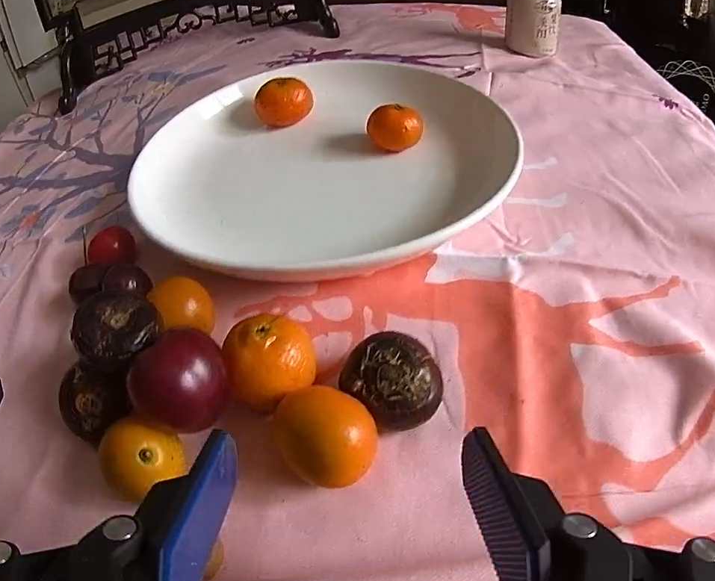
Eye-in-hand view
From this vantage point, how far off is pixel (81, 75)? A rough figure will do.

About 0.52 meters

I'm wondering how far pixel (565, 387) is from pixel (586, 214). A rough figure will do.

About 0.13 meters

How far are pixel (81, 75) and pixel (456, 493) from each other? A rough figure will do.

About 0.69 meters

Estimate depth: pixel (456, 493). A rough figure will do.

About 0.16 meters

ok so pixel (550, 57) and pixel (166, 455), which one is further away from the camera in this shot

Pixel (550, 57)

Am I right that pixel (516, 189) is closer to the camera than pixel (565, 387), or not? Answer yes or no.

No

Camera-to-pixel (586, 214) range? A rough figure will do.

About 0.26 meters

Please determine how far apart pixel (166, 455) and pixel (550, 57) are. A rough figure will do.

About 0.55 meters

